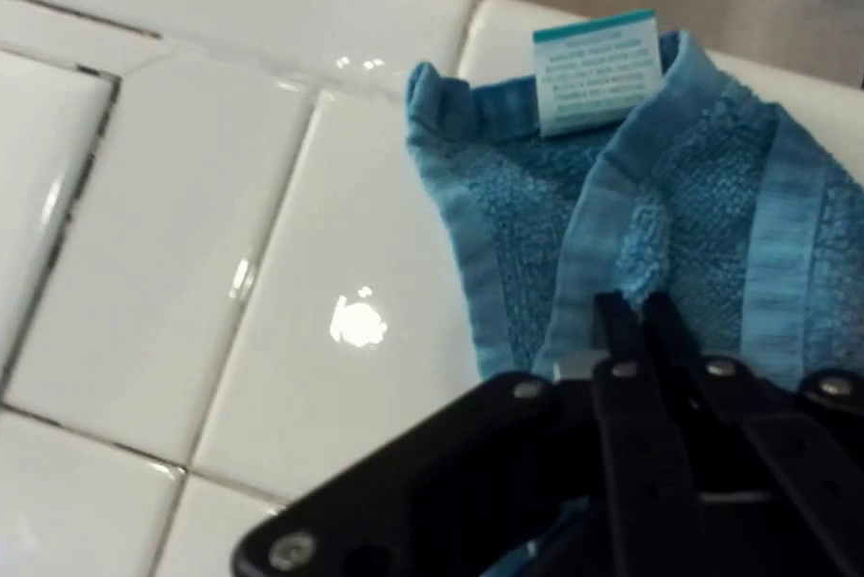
How much distance lies between the white printed label at (598, 75) and the blue cloth at (698, 184), point to point?
About 3.8 cm.
Can you estimate how wide the white printed label at (598, 75) actually is?
Around 3.2 cm across.
Tell me the distance from the viewpoint to the white printed label at (598, 75).
It's about 18.0 cm away.
